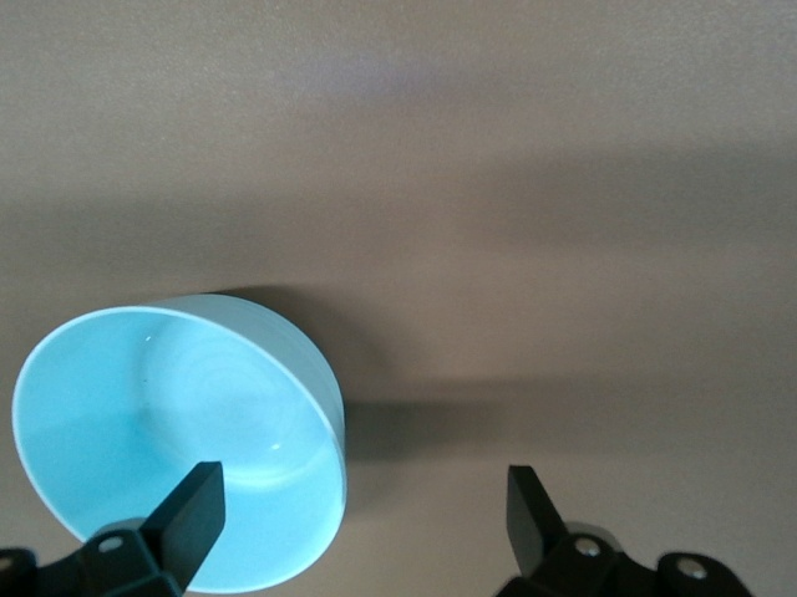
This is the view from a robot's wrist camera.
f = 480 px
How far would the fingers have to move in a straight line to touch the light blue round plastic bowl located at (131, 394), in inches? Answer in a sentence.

Distance from the claw tips to the light blue round plastic bowl located at (131, 394) is estimated at 4.5in.

